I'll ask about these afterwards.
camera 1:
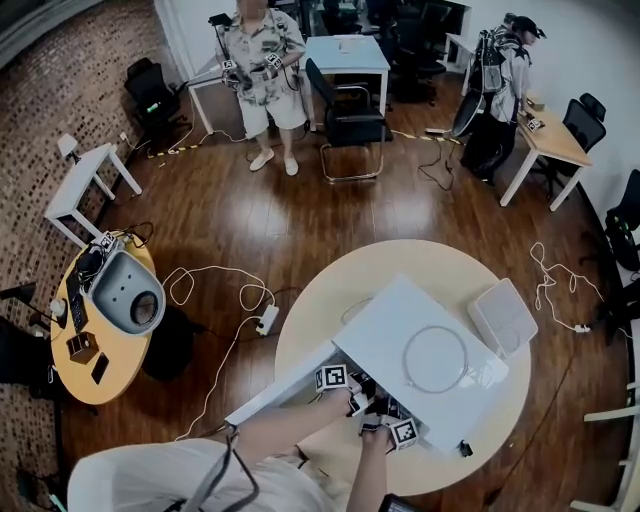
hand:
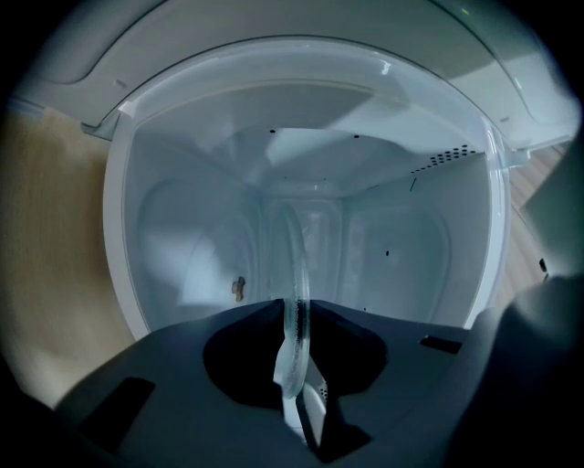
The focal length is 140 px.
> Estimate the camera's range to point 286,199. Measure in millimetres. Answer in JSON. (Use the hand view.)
{"result_mm": 258}
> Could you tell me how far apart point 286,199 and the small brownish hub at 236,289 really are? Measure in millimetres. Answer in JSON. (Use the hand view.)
{"result_mm": 177}
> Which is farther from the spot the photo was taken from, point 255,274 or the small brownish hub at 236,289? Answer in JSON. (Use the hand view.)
{"result": "point 255,274"}
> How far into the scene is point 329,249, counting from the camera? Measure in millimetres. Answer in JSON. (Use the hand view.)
{"result_mm": 283}
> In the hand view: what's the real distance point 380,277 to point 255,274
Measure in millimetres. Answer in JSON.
{"result_mm": 200}
